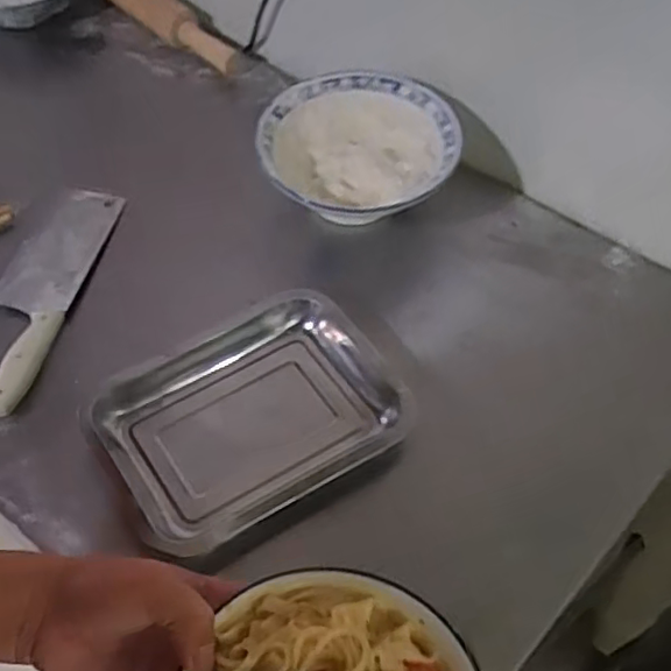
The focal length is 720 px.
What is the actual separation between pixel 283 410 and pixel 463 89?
2.353 feet

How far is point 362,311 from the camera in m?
0.79

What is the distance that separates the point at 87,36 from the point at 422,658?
2.681ft

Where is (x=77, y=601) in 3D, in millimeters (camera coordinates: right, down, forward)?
(-130, 133, 333)

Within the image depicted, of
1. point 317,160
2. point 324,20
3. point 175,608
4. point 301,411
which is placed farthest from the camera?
point 324,20

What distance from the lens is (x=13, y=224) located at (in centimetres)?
73.5

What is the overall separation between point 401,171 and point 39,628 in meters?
0.59

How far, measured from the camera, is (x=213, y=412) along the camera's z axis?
62.5cm

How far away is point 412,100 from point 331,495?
0.43 m

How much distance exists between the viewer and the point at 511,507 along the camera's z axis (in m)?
0.88

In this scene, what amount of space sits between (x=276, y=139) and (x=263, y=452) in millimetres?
332

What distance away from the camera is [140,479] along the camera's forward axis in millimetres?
575

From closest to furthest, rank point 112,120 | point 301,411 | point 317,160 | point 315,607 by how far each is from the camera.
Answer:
point 315,607
point 301,411
point 317,160
point 112,120

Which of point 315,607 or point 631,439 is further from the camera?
point 631,439

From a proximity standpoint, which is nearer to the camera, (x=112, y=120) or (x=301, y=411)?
(x=301, y=411)

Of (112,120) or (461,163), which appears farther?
(112,120)

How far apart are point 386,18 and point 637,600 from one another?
852mm

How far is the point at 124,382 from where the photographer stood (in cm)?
61.1

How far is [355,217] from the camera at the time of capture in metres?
0.76

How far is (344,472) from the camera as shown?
59.0cm

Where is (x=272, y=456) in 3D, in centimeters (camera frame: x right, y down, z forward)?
(-5.5, 10.4, 60.6)

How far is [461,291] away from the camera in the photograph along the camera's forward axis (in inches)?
30.99

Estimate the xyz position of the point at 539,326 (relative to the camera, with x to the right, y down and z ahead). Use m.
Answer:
(0.203, -0.002, 0.780)
